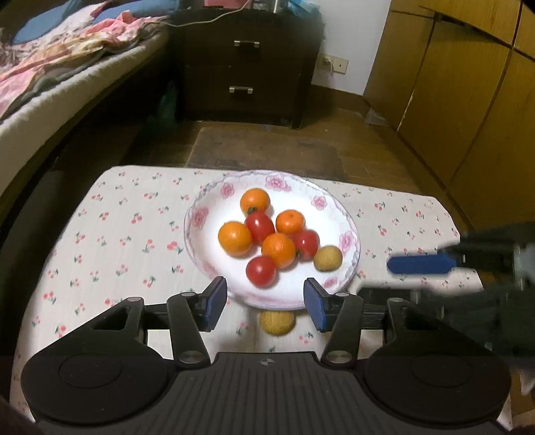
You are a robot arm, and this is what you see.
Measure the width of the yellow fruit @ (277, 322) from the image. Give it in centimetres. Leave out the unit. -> 3.1
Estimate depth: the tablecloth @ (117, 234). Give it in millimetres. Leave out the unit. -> 252
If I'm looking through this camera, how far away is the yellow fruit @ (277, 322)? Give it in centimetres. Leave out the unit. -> 19.8
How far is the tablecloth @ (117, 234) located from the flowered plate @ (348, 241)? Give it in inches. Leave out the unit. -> 10.3
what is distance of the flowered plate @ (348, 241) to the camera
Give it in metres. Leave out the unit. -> 0.265
